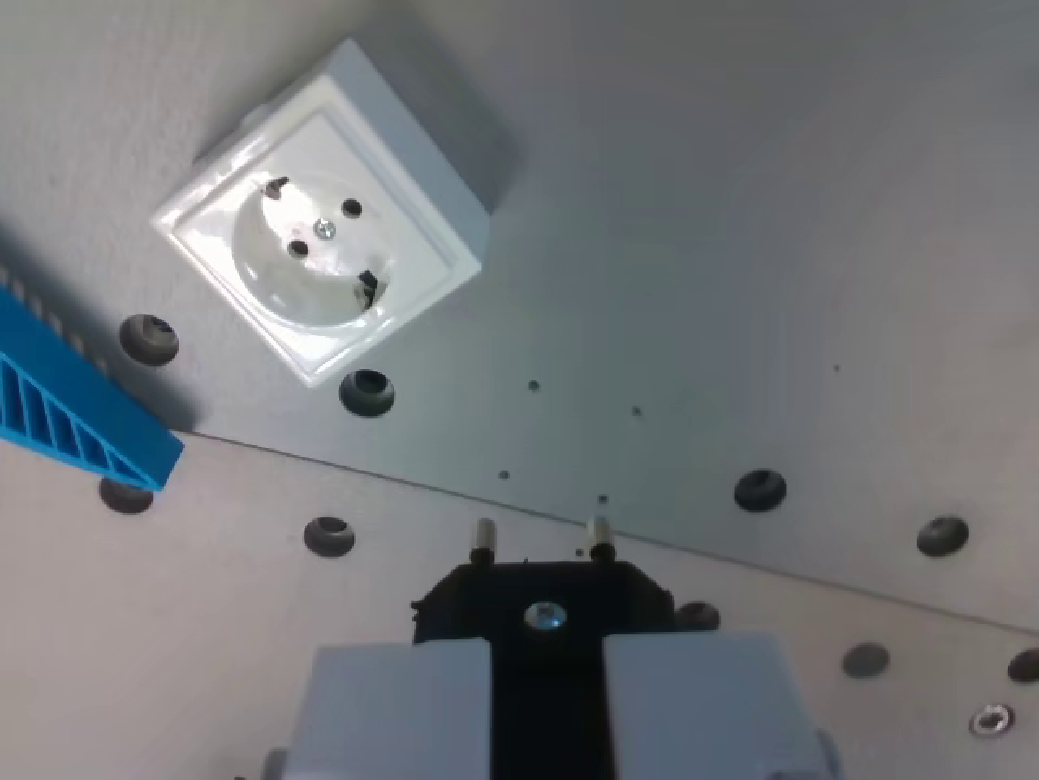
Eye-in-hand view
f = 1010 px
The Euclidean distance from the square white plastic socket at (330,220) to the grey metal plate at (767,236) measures thirteen centimetres.
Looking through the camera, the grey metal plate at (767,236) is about thirty centimetres away.
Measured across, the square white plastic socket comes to seven centimetres.
